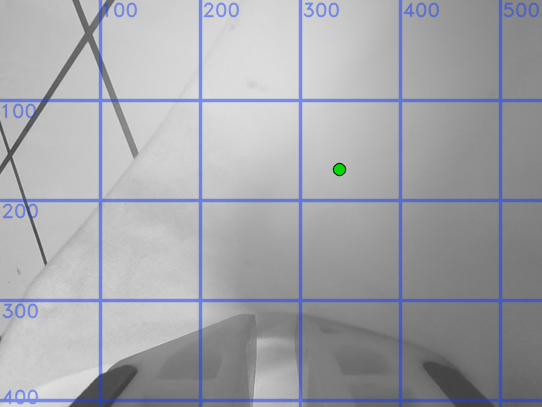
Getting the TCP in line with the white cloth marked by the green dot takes 1.7 cm right and 4.1 cm up.
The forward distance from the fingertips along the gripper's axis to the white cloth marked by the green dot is 1.9 cm.
